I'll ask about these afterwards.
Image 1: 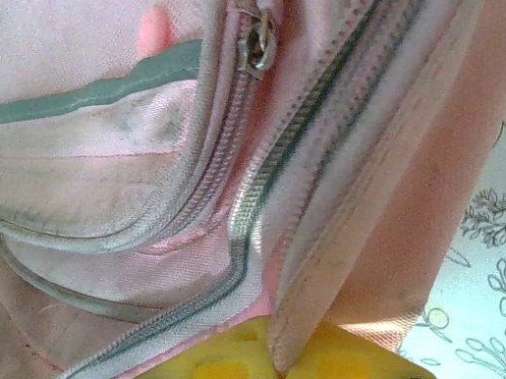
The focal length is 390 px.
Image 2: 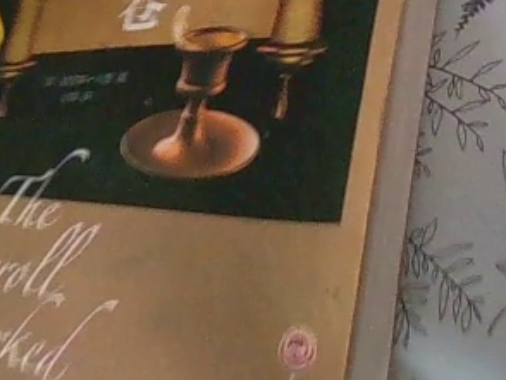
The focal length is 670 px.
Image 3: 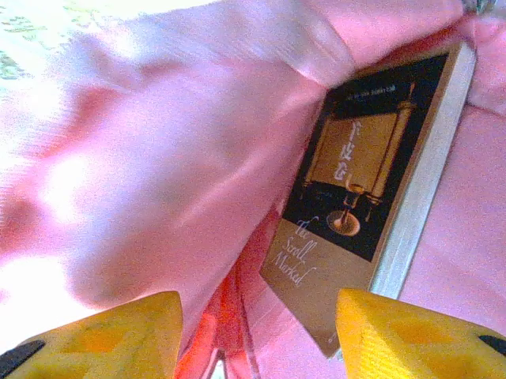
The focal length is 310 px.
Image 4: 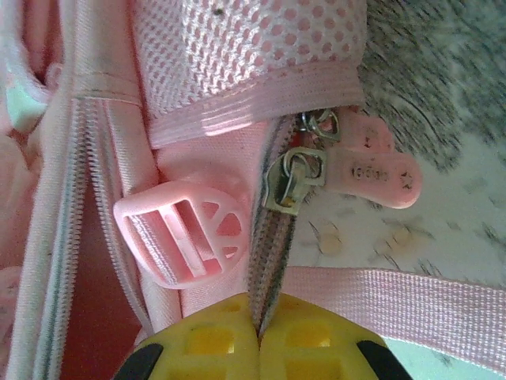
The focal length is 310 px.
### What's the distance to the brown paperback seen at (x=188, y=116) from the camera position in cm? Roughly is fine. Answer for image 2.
16 centimetres

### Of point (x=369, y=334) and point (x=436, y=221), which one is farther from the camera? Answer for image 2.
point (x=436, y=221)

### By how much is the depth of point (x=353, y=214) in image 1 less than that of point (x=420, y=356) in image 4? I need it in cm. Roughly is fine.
3 centimetres

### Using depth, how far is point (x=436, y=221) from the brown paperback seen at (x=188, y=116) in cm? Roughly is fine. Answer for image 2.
6 centimetres

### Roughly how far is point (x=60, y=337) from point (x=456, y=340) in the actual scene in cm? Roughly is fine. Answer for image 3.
8 centimetres

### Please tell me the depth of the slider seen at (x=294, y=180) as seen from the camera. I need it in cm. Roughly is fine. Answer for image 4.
7 centimetres

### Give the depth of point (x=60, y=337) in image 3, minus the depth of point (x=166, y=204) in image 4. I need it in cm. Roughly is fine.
-2 centimetres

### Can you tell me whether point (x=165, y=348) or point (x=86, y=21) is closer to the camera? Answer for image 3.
point (x=165, y=348)

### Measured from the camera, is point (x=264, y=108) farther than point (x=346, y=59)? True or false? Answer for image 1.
true

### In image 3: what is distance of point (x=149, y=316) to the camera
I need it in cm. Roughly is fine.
7 centimetres

